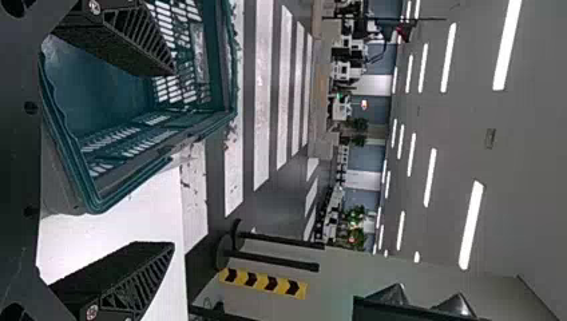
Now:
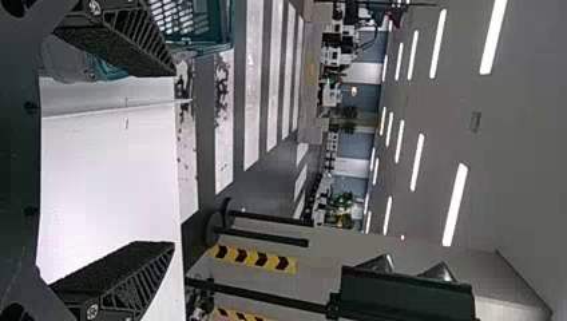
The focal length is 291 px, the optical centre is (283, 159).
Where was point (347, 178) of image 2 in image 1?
[358, 191]
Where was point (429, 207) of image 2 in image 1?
[444, 225]
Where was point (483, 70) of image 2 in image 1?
[496, 86]
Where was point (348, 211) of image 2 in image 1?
[360, 226]
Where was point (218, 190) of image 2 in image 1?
[228, 212]
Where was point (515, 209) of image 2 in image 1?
[536, 232]
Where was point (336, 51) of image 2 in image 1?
[345, 65]
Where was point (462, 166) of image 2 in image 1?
[476, 183]
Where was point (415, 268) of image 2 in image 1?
[428, 296]
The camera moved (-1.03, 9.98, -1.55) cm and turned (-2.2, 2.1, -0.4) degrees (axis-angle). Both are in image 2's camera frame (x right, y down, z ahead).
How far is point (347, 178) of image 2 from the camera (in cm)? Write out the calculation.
Match in image 1: (358, 191)
Lens distortion: small
Corrected for the turn = (358, 191) rotated by (2.2, -2.1, 0.4) degrees = (346, 180)
Disparity in y = 180 - 178 = 2 px, too small to triangulate
Depth ~ 1240.6 cm
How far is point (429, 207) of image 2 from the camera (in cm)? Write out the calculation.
Match in image 1: (444, 225)
Lens distortion: small
Corrected for the turn = (444, 225) rotated by (2.2, -2.1, 0.4) degrees = (429, 213)
Disparity in y = 213 - 207 = 6 px, too small to triangulate
Depth ~ 500.1 cm
